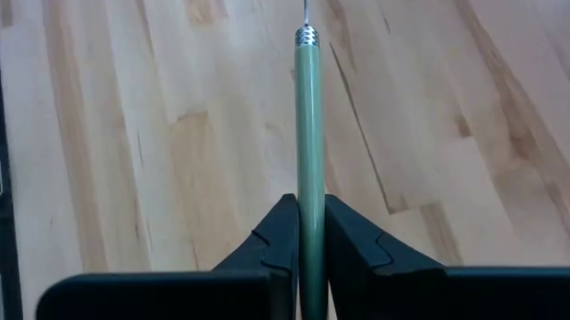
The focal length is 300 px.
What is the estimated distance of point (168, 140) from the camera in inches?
11.65

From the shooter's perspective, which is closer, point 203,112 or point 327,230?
point 327,230

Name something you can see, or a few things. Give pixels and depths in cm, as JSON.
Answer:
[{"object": "thin pale green stick", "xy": [308, 125], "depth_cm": 10.0}, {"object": "metal collar", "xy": [307, 35], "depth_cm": 10.9}]

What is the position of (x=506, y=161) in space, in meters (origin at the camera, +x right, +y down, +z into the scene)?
(0.182, 0.001, 0.244)

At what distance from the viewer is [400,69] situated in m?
0.271

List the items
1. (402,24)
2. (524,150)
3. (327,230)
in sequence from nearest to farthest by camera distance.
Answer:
1. (327,230)
2. (524,150)
3. (402,24)

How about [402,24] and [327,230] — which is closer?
[327,230]

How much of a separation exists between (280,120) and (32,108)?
0.278 metres

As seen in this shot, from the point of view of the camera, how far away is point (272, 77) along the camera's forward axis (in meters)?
0.290

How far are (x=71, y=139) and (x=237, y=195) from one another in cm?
19.2

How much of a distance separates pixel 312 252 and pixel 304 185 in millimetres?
20

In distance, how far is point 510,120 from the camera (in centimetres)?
24.9

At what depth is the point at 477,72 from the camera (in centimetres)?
26.0

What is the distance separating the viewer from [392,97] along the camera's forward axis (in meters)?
0.268

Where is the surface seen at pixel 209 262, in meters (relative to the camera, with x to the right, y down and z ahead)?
(-0.068, 0.092, 0.269)

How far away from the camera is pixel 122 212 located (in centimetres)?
29.0

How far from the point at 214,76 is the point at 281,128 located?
0.088 meters

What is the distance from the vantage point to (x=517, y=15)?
0.860 feet
